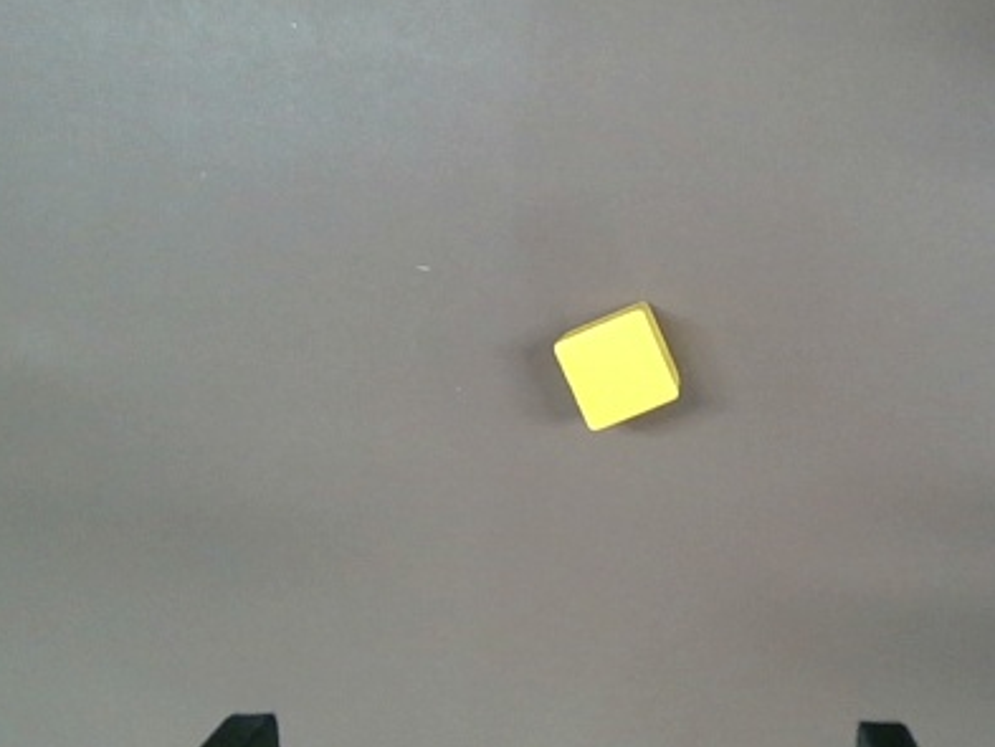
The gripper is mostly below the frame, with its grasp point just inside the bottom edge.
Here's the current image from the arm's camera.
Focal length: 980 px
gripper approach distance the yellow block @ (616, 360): 13 in.
